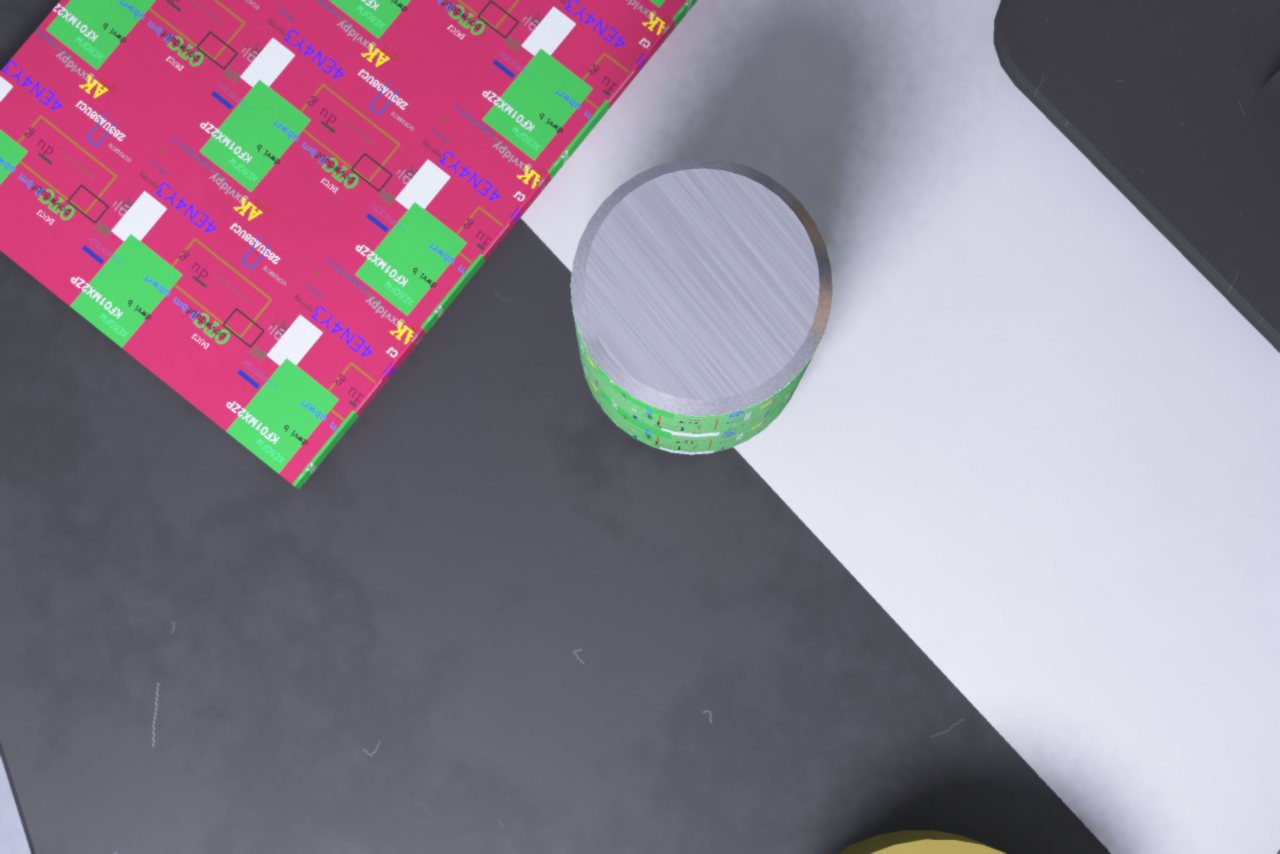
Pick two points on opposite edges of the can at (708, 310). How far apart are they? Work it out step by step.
True span ≈ 7.3 cm
Edge pixels: (578, 245), (809, 361)
Apparent span = √((809 − 578)² + (361 − 245)²) = 258 px
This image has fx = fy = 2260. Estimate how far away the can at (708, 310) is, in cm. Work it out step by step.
Depth = focal length × true span ÷ apparent span = 2260 × 7.3 ÷ 258 = 63.9 cm
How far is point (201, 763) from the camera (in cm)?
72.9
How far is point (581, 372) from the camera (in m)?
0.744
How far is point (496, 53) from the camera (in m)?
0.744
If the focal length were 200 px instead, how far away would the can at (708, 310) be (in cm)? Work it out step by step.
Depth = focal length × true span ÷ apparent span = 200 × 7.3 ÷ 258 = 5.7 cm
